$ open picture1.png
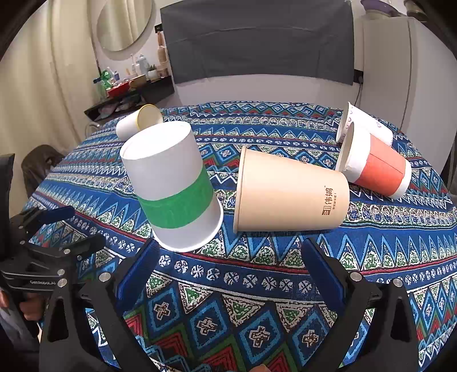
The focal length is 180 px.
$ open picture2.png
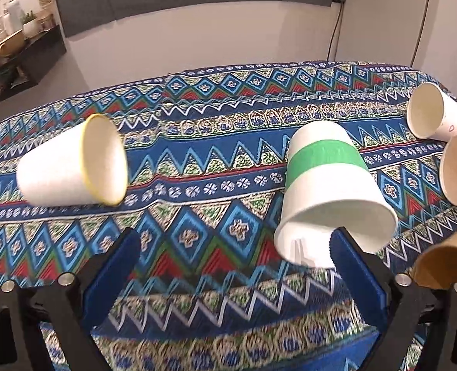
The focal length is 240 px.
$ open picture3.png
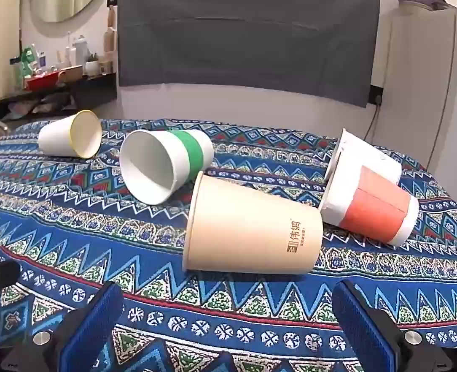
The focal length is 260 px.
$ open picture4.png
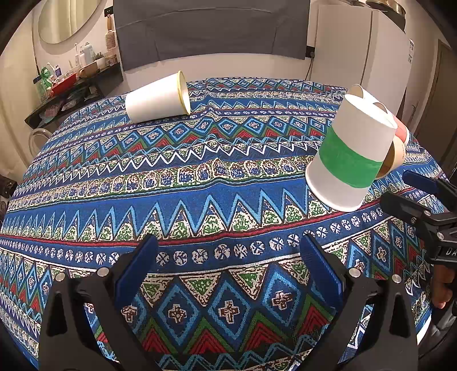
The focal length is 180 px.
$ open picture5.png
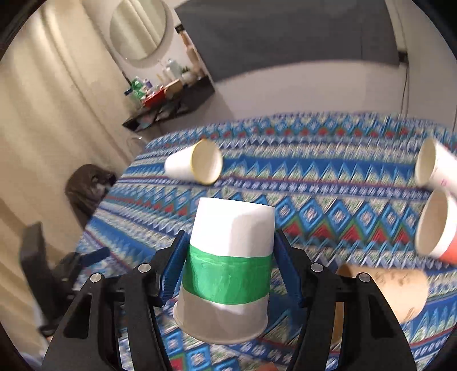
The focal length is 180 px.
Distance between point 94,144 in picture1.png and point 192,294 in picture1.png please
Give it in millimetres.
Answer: Roughly 505 mm in a straight line.
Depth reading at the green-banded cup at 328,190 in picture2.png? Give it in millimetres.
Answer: Looks like 110 mm.
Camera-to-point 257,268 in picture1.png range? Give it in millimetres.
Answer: Maybe 128 mm.
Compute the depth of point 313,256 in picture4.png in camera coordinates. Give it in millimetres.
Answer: Around 88 mm.
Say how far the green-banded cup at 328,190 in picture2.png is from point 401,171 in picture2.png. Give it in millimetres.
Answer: About 162 mm, straight-line.
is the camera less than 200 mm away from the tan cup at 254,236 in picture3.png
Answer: Yep.
